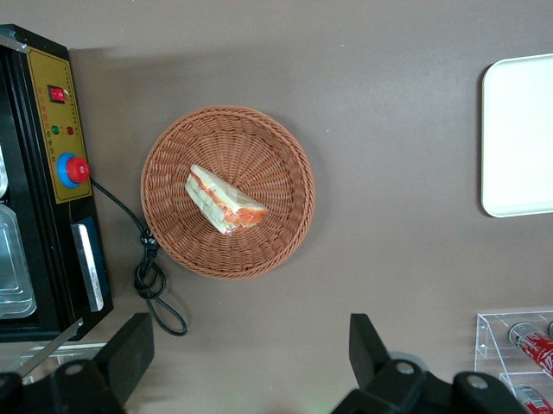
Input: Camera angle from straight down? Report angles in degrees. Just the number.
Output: 11
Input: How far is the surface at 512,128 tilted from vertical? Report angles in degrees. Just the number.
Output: 90
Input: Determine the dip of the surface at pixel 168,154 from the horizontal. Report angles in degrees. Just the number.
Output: 58
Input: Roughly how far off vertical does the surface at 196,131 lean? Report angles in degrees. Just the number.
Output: 33
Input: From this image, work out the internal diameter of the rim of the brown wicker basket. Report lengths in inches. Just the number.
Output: 10.7
